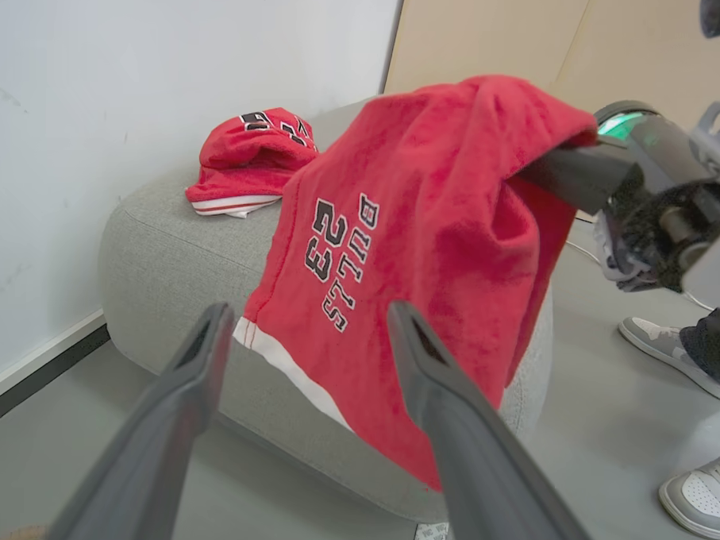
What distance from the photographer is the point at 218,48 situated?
2.268 ft

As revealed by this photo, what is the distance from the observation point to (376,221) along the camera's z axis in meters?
0.162

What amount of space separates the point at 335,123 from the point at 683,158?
0.680 meters

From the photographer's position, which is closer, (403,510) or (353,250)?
(353,250)

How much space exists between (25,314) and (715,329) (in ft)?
4.124

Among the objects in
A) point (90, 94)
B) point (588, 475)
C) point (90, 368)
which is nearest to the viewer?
point (90, 94)

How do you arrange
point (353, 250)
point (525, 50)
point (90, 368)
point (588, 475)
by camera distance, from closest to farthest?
point (353, 250), point (90, 368), point (588, 475), point (525, 50)

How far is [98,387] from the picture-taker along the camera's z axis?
57.8 centimetres

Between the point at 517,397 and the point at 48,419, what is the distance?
2.107 ft

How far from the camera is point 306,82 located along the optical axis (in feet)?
3.448

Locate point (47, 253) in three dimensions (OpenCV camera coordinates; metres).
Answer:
(-0.450, -0.025, 0.497)

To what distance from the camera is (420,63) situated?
152.6 cm

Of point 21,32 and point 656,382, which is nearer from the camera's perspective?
point 21,32

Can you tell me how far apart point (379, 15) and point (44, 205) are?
1282mm

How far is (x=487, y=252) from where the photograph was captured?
0.433 feet

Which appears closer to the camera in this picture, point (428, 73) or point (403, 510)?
point (403, 510)

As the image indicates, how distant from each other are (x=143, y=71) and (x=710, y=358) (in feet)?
3.935

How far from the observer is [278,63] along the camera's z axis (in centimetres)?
89.0

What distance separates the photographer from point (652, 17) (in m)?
1.299

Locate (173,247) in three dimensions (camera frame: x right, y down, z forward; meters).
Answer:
(-0.211, -0.026, 0.418)

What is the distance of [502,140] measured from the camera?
142 mm

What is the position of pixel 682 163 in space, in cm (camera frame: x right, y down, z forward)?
(12.7, -4.2, 16.9)

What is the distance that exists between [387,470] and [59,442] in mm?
475
